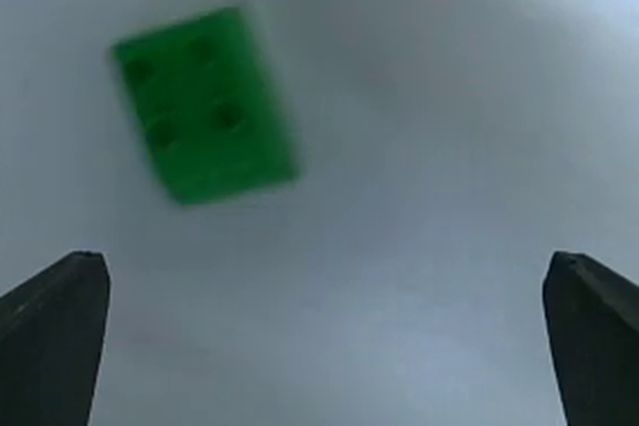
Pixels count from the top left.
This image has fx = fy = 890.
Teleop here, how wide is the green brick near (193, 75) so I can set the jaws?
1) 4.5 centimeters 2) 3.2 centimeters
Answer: 2)
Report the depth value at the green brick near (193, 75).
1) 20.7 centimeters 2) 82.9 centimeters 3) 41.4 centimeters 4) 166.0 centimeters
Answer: 1)
